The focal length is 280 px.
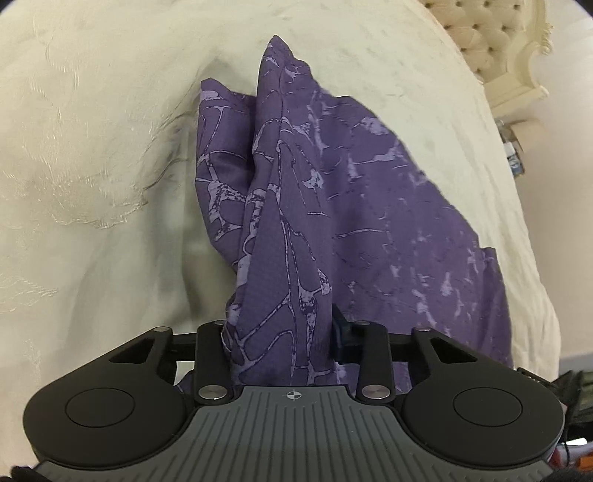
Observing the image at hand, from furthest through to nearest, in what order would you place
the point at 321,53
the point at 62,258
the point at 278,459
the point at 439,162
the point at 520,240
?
the point at 520,240
the point at 439,162
the point at 321,53
the point at 62,258
the point at 278,459

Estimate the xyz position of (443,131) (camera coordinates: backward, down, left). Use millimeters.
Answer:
(-464, -246, -303)

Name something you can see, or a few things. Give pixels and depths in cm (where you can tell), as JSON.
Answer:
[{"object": "bed", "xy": [93, 185], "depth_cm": 11.6}, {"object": "purple garment", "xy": [371, 207]}]

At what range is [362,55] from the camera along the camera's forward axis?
13.32 inches

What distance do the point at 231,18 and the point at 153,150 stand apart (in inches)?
7.14

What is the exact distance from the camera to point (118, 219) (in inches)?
4.87

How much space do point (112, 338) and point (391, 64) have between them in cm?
56.1

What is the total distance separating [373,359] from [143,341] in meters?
0.08

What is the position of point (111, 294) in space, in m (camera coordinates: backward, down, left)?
(-0.117, 0.021, 0.092)

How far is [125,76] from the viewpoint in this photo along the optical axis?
12.9 centimetres

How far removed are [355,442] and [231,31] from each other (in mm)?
293

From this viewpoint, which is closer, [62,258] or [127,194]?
[62,258]

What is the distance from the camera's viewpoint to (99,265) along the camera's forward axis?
11.5cm

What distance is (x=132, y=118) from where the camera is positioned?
13.2cm

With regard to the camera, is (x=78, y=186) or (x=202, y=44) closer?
(x=78, y=186)

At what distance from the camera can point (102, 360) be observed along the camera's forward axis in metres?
0.07

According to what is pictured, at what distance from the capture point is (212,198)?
0.415 ft

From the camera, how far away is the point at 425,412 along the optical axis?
0.177 feet
